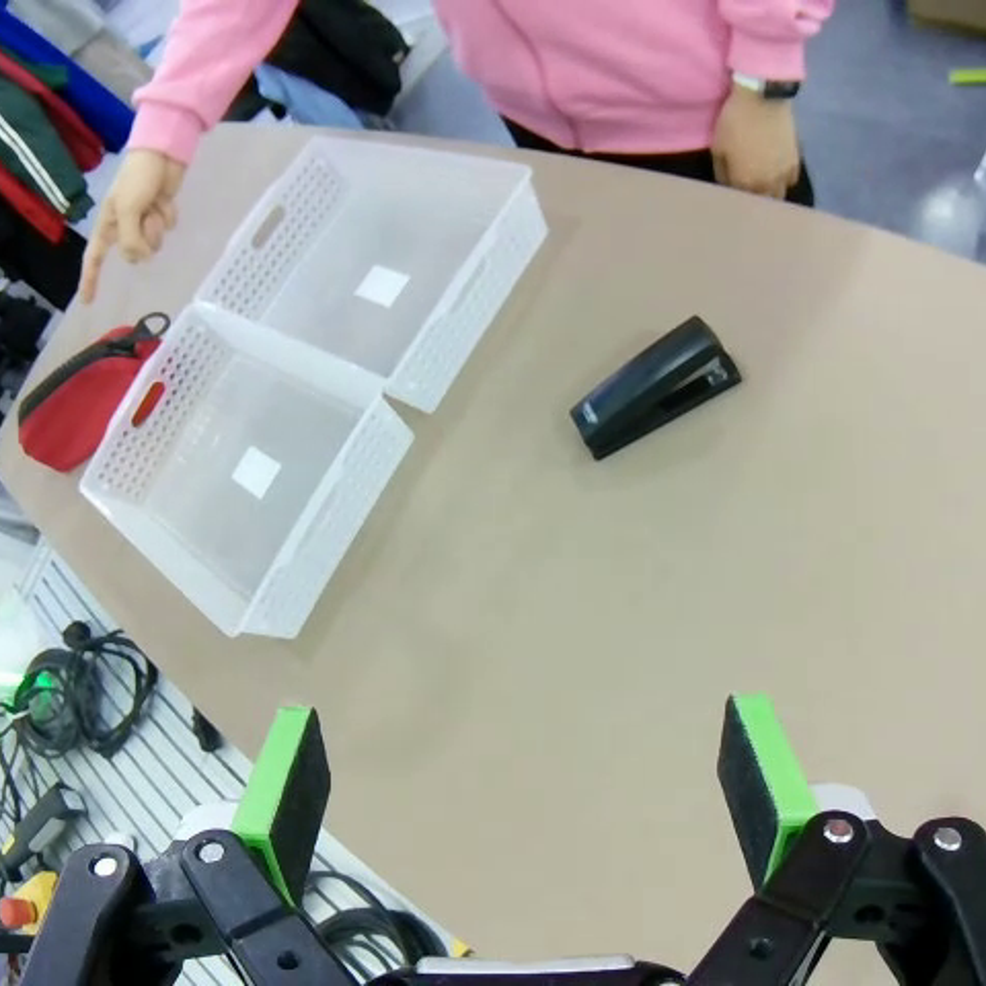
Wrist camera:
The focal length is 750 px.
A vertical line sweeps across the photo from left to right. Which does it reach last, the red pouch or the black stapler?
The black stapler.
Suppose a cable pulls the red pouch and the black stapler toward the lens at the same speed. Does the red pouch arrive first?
No.
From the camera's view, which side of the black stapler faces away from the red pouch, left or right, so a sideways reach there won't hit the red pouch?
Right.
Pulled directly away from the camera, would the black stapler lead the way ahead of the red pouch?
No.
